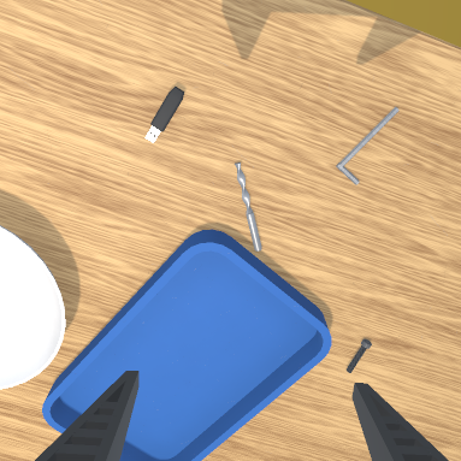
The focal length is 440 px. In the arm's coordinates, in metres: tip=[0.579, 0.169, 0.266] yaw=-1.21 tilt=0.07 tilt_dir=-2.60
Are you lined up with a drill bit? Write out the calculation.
Drill bit: at (249, 210)
Going straight down, the gripper lands at: (233, 169)
Gap right in the image: about 0.016 m
Gap up in the image: about -0.033 m
Image right, in the arm's axes = (cos(yaw), sin(yaw)) = (cos(-1.21), sin(-1.21)) = (0.353, -0.936)
Image up, in the arm's axes = (-sin(yaw), cos(yaw)) = (0.936, 0.353)
Move = gap right * image right + gap up * image up = 0.016 * (0.353, -0.936) + (-0.033) * (0.936, 0.353) = (-0.025, -0.027) m
New position = tip + move = (0.579, 0.169) + (-0.025, -0.027) = (0.554, 0.142) m
Distance to move = sqrt((-0.025)^2 + (-0.027)^2) = 0.037 m
Lined up (within 0.02 m)? 0.037 >= 0.02, so no
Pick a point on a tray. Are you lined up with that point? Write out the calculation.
Tray: at (196, 350)
Going straight down, the gripper lands at: (233, 169)
Gap right in the image: about -0.026 m
Gap up in the image: about -0.185 m
Image right, in the arm's axes = (cos(yaw), sin(yaw)) = (cos(-1.21), sin(-1.21)) = (0.353, -0.936)
Image up, in the arm's axes = (-sin(yaw), cos(yaw)) = (0.936, 0.353)
Move = gap right * image right + gap up * image up = -0.026 * (0.353, -0.936) + (-0.185) * (0.936, 0.353) = (-0.182, -0.041) m
New position = tip + move = (0.579, 0.169) + (-0.182, -0.041) = (0.397, 0.128) m
Distance to move = sqrt((-0.182)^2 + (-0.041)^2) = 0.187 m
Lined up (within 0.02 m)? 0.187 >= 0.02, so no
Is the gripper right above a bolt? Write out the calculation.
Bolt: at (359, 354)
Going straight down, the gripper lands at: (233, 169)
Gap right in the image: about 0.134 m
Gap up in the image: about -0.178 m
Image right, in the arm's axes = (cos(yaw), sin(yaw)) = (cos(-1.21), sin(-1.21)) = (0.353, -0.936)
Image up, in the arm's axes = (-sin(yaw), cos(yaw)) = (0.936, 0.353)
Move = gap right * image right + gap up * image up = 0.134 * (0.353, -0.936) + (-0.178) * (0.936, 0.353) = (-0.119, -0.188) m
New position = tip + move = (0.579, 0.169) + (-0.119, -0.188) = (0.460, -0.019) m
Distance to move = sqrt((-0.119)^2 + (-0.188)^2) = 0.222 m
Lined up (within 0.02 m)? 0.222 >= 0.02, so no
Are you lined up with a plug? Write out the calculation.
Plug: at (165, 113)
Going straight down, the gripper lands at: (233, 169)
Gap right in the image: about -0.055 m
Gap up in the image: about 0.045 m
Image right, in the arm's axes = (cos(yaw), sin(yaw)) = (cos(-1.21), sin(-1.21)) = (0.353, -0.936)
Image up, in the arm's axes = (-sin(yaw), cos(yaw)) = (0.936, 0.353)
Move = gap right * image right + gap up * image up = -0.055 * (0.353, -0.936) + 0.045 * (0.936, 0.353) = (0.023, 0.067) m
New position = tip + move = (0.579, 0.169) + (0.023, 0.067) = (0.602, 0.236) m
Distance to move = sqrt(0.023^2 + 0.067^2) = 0.071 m
Lined up (within 0.02 m)? 0.071 >= 0.02, so no
